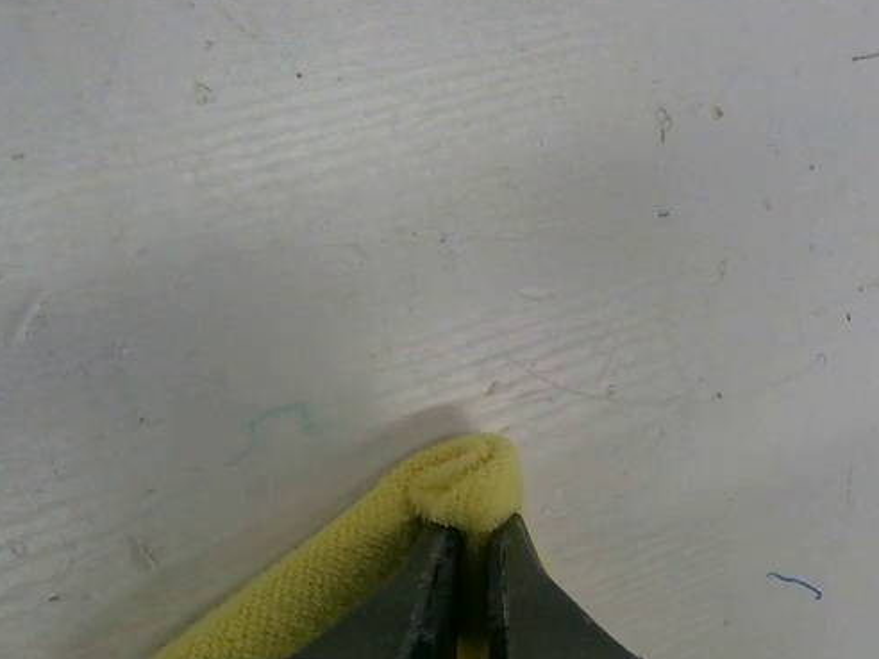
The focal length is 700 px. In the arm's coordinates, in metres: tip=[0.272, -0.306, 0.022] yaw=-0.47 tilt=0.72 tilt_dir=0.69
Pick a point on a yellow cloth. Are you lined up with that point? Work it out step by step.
Yellow cloth: pixel (463, 483)
Where the gripper would land, going straight down: (466, 506)
Error right in the picture ≈ -0.005 m
Error up in the picture ≈ 0.010 m
Picture right, in the arm's axes = (cos(yaw), sin(yaw)) = (cos(-0.47), sin(-0.47)) = (0.892, -0.453)
Picture up, in the arm's axes = (-sin(yaw), cos(yaw)) = (0.453, 0.892)
Move = error right × picture right + error up × picture up = -0.005 × (0.892, -0.453) + 0.010 × (0.453, 0.892) = (0.000, 0.011) m
Goal = tip + move = (0.272, -0.306) + (0.000, 0.011) = (0.272, -0.295) m
Length of the move = √(0.000² + 0.011²) = 0.011 m
Lined up (within 0.02 m)? 0.011 < 0.02, so yes
